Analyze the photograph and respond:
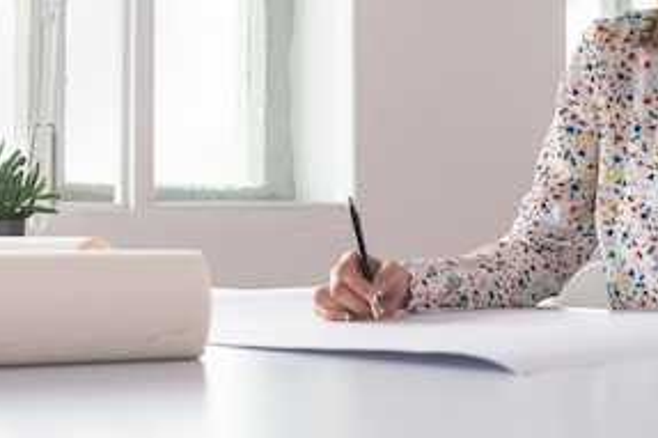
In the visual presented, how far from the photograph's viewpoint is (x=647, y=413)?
1.71 ft

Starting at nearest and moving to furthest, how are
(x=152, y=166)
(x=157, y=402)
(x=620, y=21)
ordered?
(x=157, y=402), (x=620, y=21), (x=152, y=166)

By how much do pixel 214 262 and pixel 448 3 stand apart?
0.96 meters

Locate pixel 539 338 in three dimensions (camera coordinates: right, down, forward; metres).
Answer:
(0.12, 0.07, 0.79)

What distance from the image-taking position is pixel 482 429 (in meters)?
0.49

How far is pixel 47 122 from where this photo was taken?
6.88 feet

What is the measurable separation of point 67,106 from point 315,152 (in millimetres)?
645

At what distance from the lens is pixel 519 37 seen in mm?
3498

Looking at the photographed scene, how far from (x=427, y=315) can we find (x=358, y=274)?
7 centimetres

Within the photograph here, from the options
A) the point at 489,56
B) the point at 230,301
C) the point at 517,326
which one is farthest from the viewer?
the point at 489,56

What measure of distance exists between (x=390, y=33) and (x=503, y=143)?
0.49 meters

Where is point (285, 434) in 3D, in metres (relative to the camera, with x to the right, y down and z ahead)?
(-0.02, 0.08, 0.49)

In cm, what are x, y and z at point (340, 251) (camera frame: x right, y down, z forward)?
(3, 7, 313)

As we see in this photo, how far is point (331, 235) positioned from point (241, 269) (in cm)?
28

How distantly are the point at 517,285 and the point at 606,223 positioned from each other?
197 millimetres

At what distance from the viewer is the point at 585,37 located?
1709 millimetres

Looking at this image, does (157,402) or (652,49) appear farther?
(652,49)

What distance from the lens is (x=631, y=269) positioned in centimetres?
163

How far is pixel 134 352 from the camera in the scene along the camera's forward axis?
73 cm

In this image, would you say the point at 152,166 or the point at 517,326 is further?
the point at 152,166

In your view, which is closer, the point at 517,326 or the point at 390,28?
the point at 517,326

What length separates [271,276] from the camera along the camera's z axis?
2956 mm

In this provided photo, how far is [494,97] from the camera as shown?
135 inches
